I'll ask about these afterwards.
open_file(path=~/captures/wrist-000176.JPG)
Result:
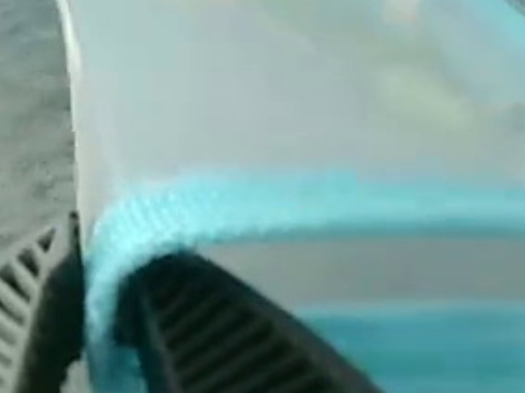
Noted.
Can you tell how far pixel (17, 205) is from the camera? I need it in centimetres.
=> 22.6
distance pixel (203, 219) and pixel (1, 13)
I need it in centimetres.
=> 17.8
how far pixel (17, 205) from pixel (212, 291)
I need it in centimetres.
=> 12.8
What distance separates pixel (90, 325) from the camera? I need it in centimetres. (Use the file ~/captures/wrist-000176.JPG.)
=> 11.9
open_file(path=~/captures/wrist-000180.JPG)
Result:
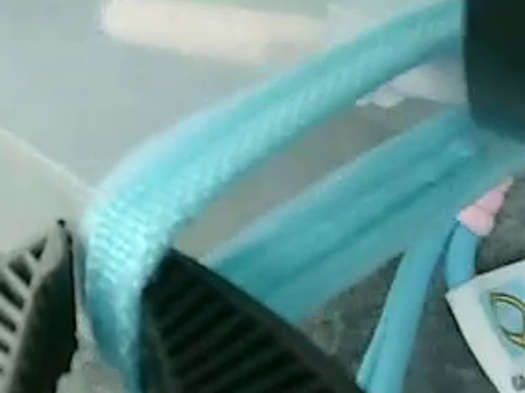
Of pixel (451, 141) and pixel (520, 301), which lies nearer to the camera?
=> pixel (451, 141)
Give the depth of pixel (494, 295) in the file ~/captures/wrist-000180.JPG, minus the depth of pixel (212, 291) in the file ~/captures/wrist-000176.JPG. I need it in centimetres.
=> 7.1
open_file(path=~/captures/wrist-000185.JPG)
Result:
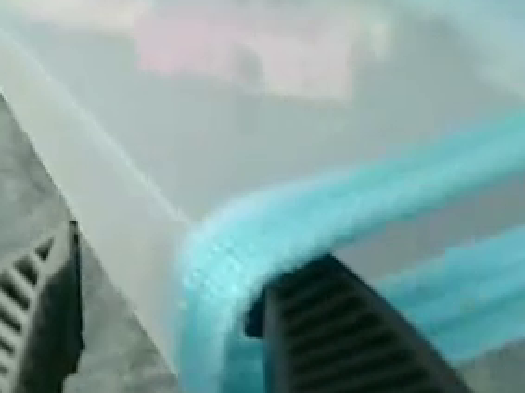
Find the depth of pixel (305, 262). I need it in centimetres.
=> 11.7
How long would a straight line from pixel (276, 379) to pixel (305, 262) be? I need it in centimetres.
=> 2.4
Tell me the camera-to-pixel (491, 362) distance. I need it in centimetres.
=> 18.1
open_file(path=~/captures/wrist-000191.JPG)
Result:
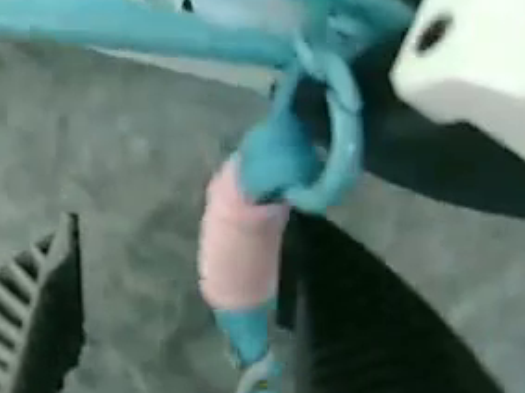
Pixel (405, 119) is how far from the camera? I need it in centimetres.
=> 11.5
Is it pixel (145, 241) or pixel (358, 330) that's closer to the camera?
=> pixel (358, 330)
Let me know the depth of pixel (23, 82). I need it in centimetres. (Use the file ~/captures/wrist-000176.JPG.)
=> 24.7
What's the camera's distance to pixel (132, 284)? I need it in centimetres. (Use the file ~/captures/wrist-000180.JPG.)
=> 11.1
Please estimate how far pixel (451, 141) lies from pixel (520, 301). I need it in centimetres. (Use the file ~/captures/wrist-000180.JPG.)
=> 5.4
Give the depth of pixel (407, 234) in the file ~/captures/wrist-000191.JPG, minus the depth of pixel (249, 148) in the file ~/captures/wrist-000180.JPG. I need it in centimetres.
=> 10.1
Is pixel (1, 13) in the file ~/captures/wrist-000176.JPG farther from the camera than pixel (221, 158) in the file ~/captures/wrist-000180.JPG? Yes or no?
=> yes
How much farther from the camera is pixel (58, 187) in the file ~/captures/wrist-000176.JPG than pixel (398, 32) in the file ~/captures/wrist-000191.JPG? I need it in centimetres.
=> 9.8
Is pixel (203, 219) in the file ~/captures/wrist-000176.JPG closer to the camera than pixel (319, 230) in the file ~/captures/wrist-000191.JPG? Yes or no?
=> yes
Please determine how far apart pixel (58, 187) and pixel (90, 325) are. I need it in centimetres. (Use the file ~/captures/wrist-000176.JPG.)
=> 11.6
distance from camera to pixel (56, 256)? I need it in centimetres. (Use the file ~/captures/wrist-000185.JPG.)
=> 11.5
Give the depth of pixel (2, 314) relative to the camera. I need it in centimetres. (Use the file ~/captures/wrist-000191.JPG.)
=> 10.5
